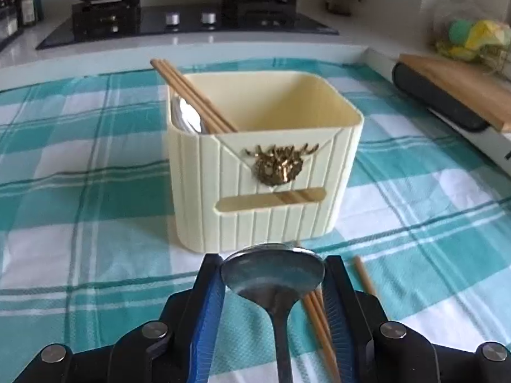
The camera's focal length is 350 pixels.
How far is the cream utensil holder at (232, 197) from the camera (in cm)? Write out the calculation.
True size ≈ 14.8 cm
Edge pixels: (170, 164), (354, 158)
Size in the image = √((354 − 170)² + (164 − 158)²) = 184 px
Distance from the camera = focal length × true size ÷ size in the image = 350 × 14.8 ÷ 184 = 28.2 cm
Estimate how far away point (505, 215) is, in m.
0.387
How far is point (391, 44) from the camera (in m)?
0.825
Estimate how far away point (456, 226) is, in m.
0.364
